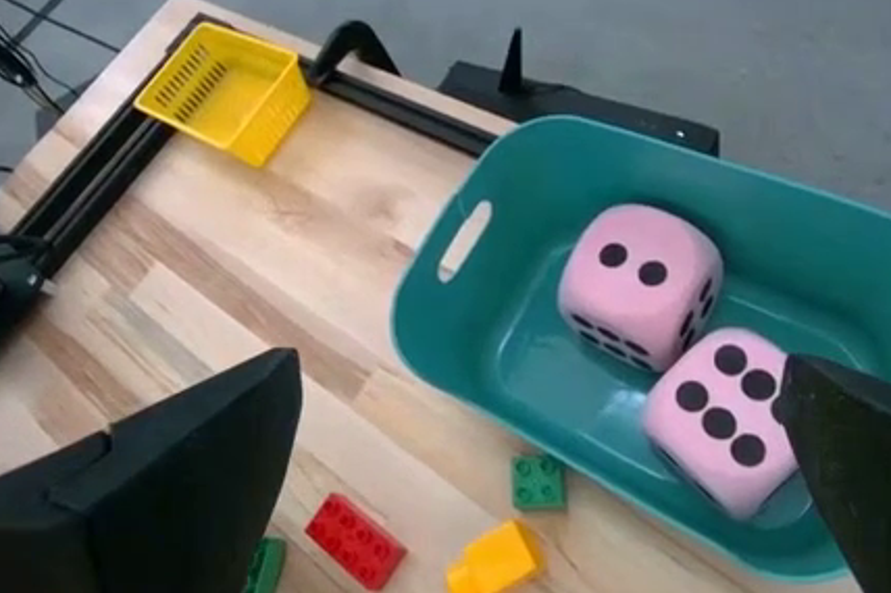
Query: which direction should the robot hand go, and how much, to face the small yellow block straight on
Answer in cm. Leave out the unit. Positive means right and up.
Result: (-0.2, -25.8)
Query: what sideways move puts the gripper in line with the pink die @ (x=640, y=281)? Answer in cm. Leave out the unit. Count right as positive.
Result: +8.4
Query: How far ahead, along the approach direction, is the teal tub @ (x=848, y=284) from the gripper fingers? Answer in cm. Leave out the unit.
Result: 26.9
Query: What lateral offset separates the teal tub from the gripper's fingertips? Answer in cm. Leave out the unit. Count right as positive.
Result: +20.4
Query: Looking down the gripper's axis, how far ahead of the tips is the pink die @ (x=640, y=281)? Answer in cm. Leave out the unit.
Result: 27.8
Query: How far away along the pointing direction is the small yellow block from the gripper fingertips? Answer in cm. Leave out the unit.
Result: 22.0
